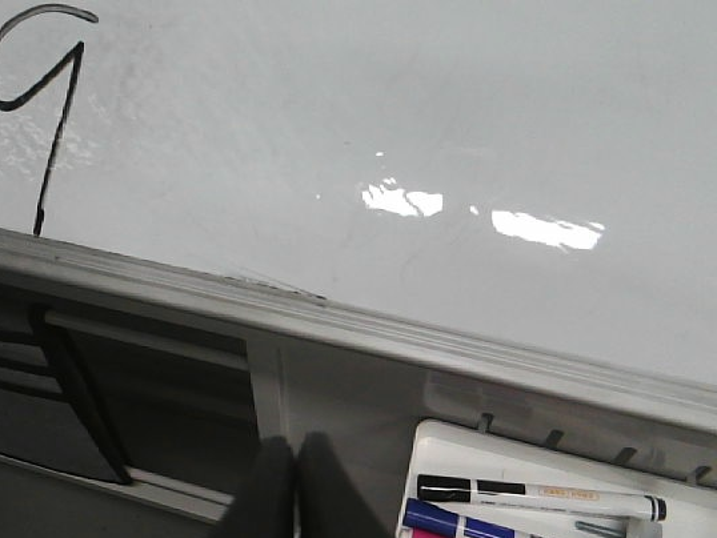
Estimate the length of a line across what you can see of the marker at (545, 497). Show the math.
Physical span ≈ 14.5 cm
Opposite edges: (418, 487), (665, 508)
Span in the image = √((665 - 418)² + (508 - 487)²) = 248 px
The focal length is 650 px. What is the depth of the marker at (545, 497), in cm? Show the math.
Depth = focal length · physical span / span in the image = 650 · 14.5 / 248 = 38.0 cm
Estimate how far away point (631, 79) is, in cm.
24.7
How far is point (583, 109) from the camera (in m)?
0.25
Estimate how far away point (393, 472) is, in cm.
48.8
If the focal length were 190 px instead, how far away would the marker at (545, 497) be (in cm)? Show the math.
Depth = focal length · physical span / span in the image = 190 · 14.5 / 248 = 11.1 cm
